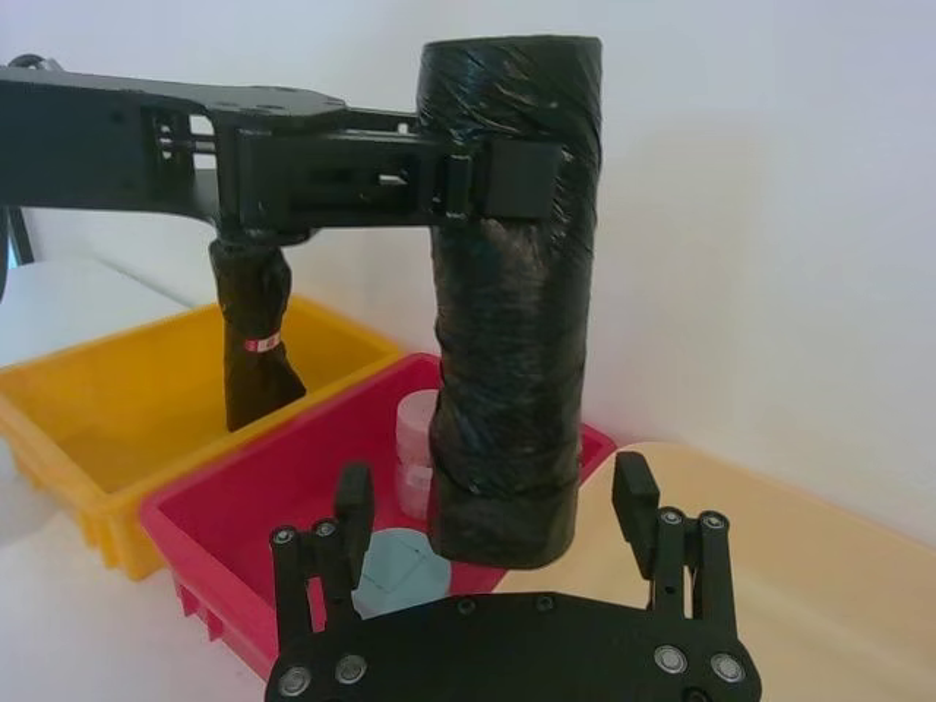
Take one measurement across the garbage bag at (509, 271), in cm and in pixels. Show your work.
True size ≈ 14.7 cm
Edges: (509, 38), (509, 566)
Size in pixels = 566 - 38 = 528 px
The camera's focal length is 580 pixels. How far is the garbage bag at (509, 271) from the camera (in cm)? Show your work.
Distance = focal length · true size / size in pixels = 580 · 14.7 / 528 = 16.1 cm
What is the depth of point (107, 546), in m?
0.331
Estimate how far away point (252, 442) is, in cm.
35.2
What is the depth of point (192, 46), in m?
0.511
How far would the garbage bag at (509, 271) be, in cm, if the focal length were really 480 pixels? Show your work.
Distance = focal length · true size / size in pixels = 480 · 14.7 / 528 = 13.4 cm
